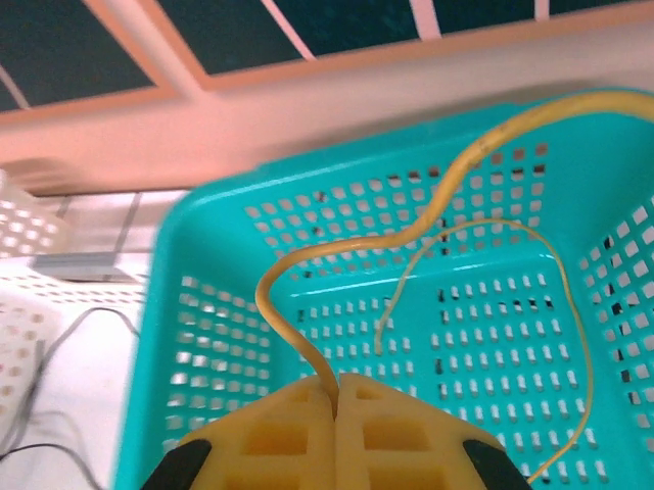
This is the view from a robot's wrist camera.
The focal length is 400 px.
The depth gap between point (625, 352) and the farther point (401, 288) is 0.06 meters.
The depth gap between point (493, 194) and the farther point (111, 354) is 0.10 meters.
Going straight from point (431, 398) to point (401, 288) covers 0.07 meters.
A string stretched from point (564, 178) to point (493, 194) would measure 0.04 meters.
